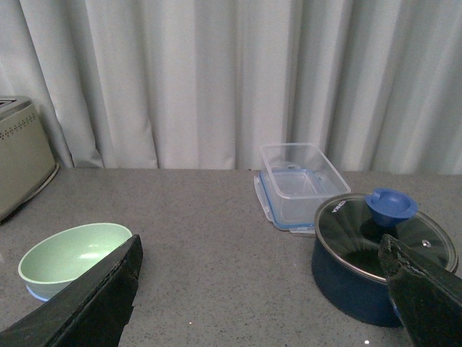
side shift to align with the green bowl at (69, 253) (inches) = 9.6 to the left
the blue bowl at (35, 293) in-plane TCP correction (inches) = 9.2 to the left, then 8.3 down
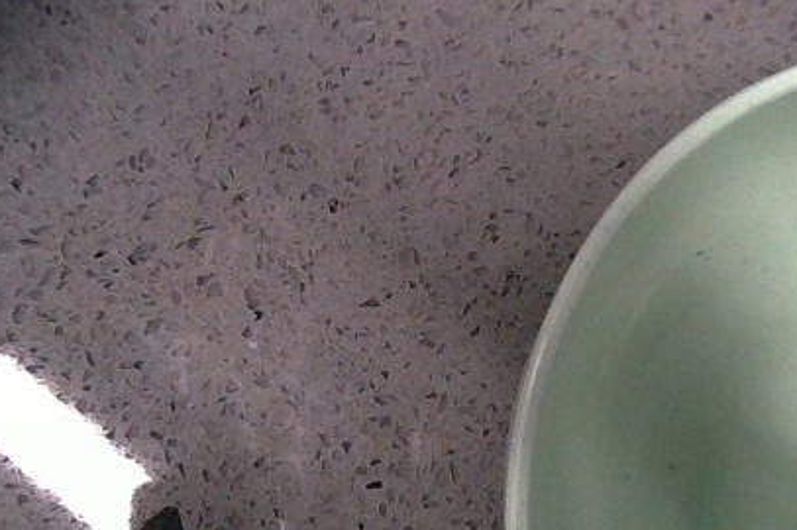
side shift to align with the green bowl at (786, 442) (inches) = 2.4 to the right
